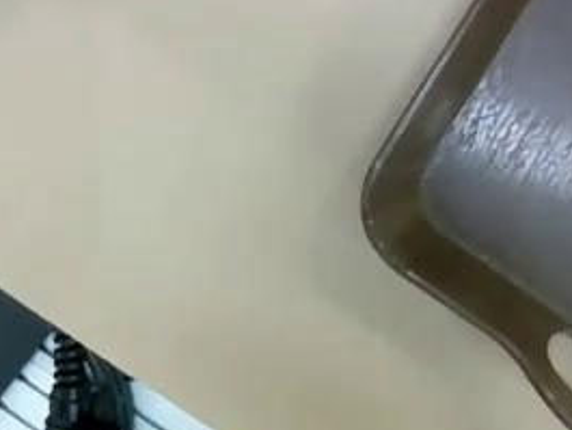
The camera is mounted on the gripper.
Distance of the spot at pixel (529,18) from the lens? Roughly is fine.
12 inches

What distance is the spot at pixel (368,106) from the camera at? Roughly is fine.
13 inches

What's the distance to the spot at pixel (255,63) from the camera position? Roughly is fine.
13 inches

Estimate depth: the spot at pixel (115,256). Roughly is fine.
14 inches

